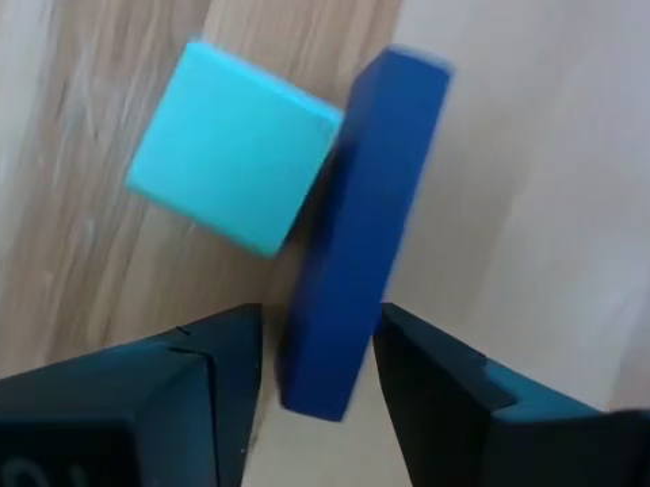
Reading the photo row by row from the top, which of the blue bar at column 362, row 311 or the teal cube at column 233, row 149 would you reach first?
The teal cube
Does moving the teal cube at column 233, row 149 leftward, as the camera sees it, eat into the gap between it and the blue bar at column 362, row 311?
No
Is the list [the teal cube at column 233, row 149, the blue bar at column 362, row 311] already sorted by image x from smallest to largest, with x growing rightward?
Yes
